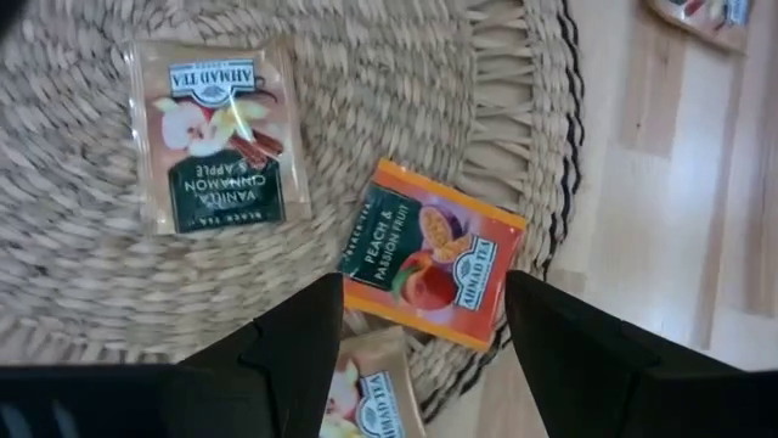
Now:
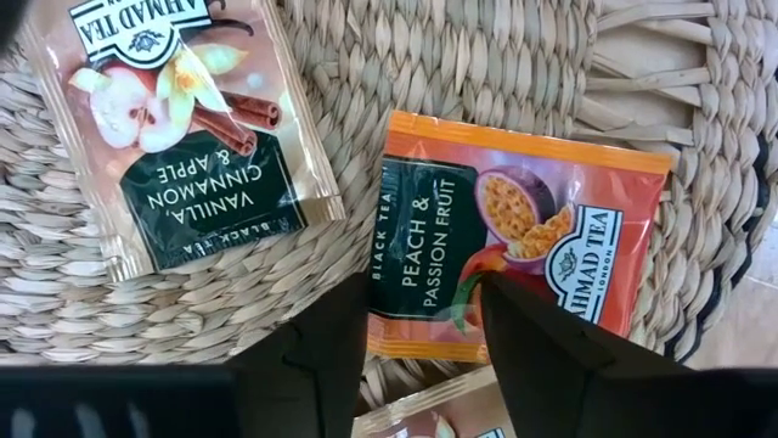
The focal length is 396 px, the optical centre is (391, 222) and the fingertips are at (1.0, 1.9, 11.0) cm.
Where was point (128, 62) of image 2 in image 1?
[197, 101]
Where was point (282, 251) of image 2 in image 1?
[265, 234]
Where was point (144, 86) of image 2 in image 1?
[203, 116]
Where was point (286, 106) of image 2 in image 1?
[288, 145]
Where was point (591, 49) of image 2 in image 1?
[466, 148]
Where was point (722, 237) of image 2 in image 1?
[530, 269]
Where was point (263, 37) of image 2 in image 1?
[282, 104]
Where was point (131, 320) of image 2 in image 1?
[146, 265]
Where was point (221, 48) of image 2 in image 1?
[256, 105]
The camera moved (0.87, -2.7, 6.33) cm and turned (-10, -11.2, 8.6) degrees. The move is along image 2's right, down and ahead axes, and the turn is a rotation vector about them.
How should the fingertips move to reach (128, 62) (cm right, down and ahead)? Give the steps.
Match in image 1: (197, 101)
Lens distortion: small
Corrected for the turn = (197, 101) rotated by (10, 11.2, -8.6) degrees = (256, 59)
Shift in x = 256 - 128 = 128 px
Pixels from centre = 256 - 391 = -135 px
Depth = (focal length × move right - pixels from centre × move ahead) / shift = (396 × 0.87 - (-135) × 6.33) / 128 = (344.52 - (-854.55)) / 128 = 1199.07 / 128 = 9.4 cm
Right of the camera = (x - centre x) × depth / focal length = (128 - 391) × 9.4 / 396 = -6.2 cm
Down from the camera = (y - centre y) × depth / focal length = (62 - 222) × 9.4 / 396 = -3.8 cm
Offset = (right, down, depth) - fingertips = (-6.2, -3.8, 9.4) - (1.0, 1.9, 11.0) = (-7.2, -5.7, -1.6) cm
Would closing now pinch that exact spot? no
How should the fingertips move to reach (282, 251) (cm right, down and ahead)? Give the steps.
Match in image 1: (265, 234)
Lens distortion: small
Corrected for the turn = (265, 234) rotated by (10, 11.2, -8.6) degrees = (344, 178)
Shift in y = 178 - 251 = -73 px
Pixels from centre = 178 - 222 = -44 px
Depth = (focal length × move down - pixels from centre × move ahead) / shift = (396 × (-2.7) - (-44) × 6.33) / (-73) = (-1069.2 - (-278.52)) / (-73) = -790.68 / (-73) = 10.8 cm
Right of the camera = (x - centre x) × depth / focal length = (282 - 391) × 10.8 / 396 = -3.0 cm
Down from the camera = (y - centre y) × depth / focal length = (251 - 222) × 10.8 / 396 = 0.8 cm
Offset = (right, down, depth) - fingertips = (-3.0, 0.8, 10.8) - (1.0, 1.9, 11.0) = (-4.0, -1.1, -0.2) cm
Would closing now pinch that exact spot? maybe
